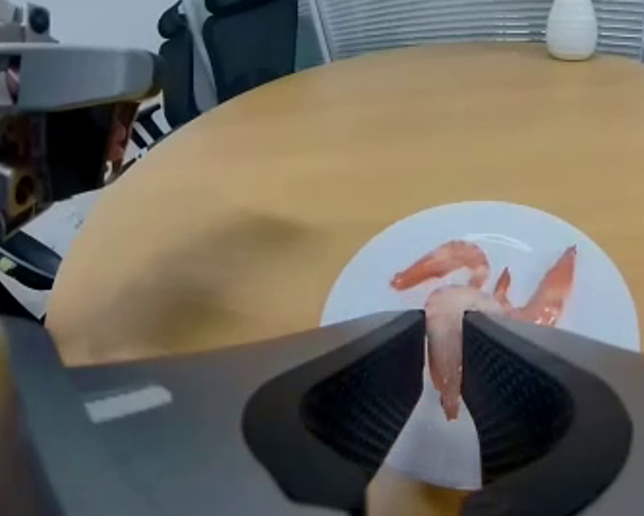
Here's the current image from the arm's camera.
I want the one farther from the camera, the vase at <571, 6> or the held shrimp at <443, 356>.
The vase

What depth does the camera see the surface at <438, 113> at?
Roughly 307 millimetres

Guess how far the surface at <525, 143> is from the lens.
Roughly 206 millimetres

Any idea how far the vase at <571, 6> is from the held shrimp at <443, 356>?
Roughly 591 millimetres

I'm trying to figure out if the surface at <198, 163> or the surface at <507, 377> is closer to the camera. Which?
The surface at <507, 377>

